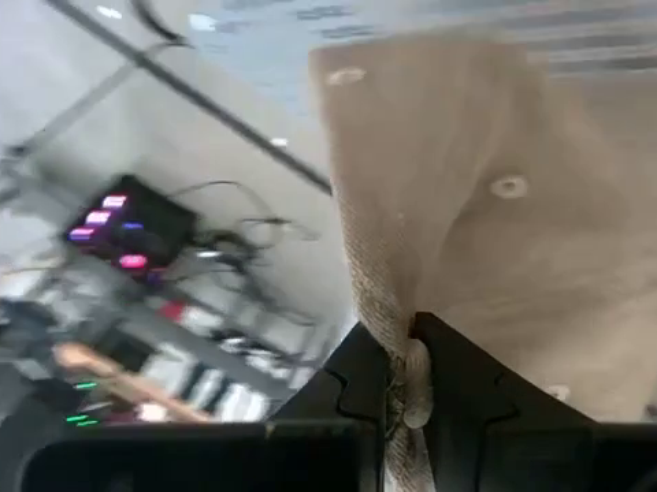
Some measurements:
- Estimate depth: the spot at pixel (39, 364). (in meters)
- 2.542 m.
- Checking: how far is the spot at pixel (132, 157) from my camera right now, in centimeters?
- 225.7 cm.
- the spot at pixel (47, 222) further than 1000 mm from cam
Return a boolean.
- True
